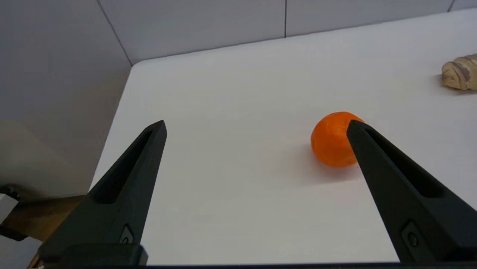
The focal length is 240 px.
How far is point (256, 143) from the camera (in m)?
0.40
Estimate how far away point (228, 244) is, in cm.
30.0
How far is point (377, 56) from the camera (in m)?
0.51
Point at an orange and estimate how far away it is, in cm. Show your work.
Position in the image: (332, 148)
Endpoints: (330, 165), (340, 112)
Apparent size = sqrt((340 - 330)^2 + (165 - 112)^2) = 54 px
Real size: about 7.3 cm
Depth = focal length * real size / apparent size = 240 * 7.3 / 54 = 32.4 cm
